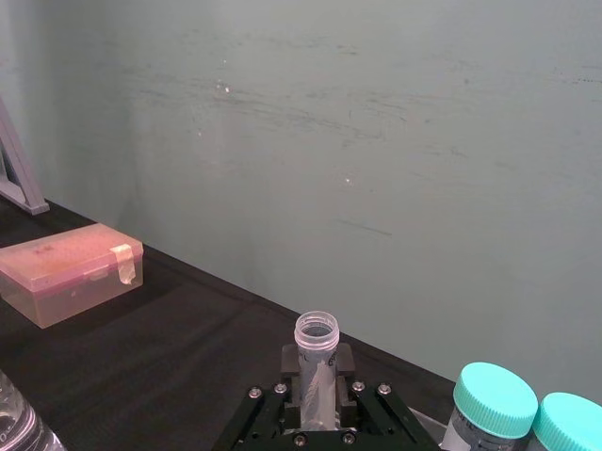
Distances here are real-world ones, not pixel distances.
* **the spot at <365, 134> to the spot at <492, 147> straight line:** 8.4 in
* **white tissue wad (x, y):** not in the image
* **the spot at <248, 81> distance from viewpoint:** 30.4 in
